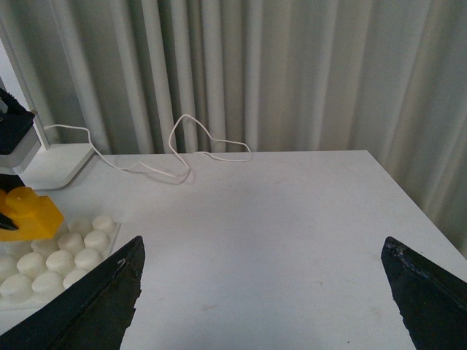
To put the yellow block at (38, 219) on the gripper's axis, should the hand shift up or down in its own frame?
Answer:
down
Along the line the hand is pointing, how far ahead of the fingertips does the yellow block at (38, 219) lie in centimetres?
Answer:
15.4
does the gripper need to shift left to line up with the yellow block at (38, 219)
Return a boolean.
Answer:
true
